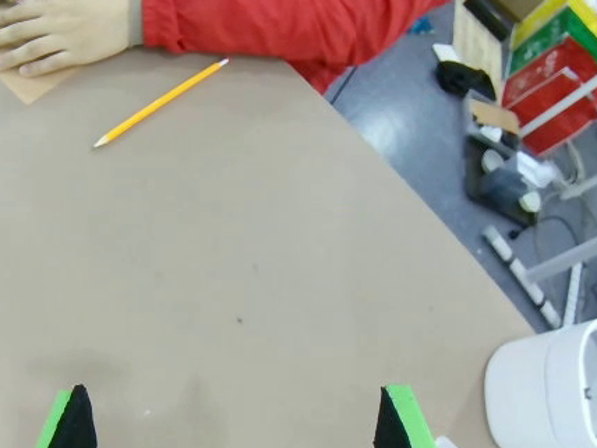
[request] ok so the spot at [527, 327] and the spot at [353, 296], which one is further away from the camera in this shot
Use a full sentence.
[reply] Comparing how far the spot at [527, 327] and the spot at [353, 296] are from the camera, the farther is the spot at [527, 327].
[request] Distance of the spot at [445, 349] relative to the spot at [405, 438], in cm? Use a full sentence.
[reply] The spot at [445, 349] lies at a distance from the spot at [405, 438] of about 43.3 cm.
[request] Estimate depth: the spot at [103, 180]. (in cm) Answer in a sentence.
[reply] The camera's distance to the spot at [103, 180] comes out to 42.7 cm.
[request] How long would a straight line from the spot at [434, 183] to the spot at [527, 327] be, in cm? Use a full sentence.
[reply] Measured point to point, the spot at [434, 183] and the spot at [527, 327] are 128.6 cm apart.
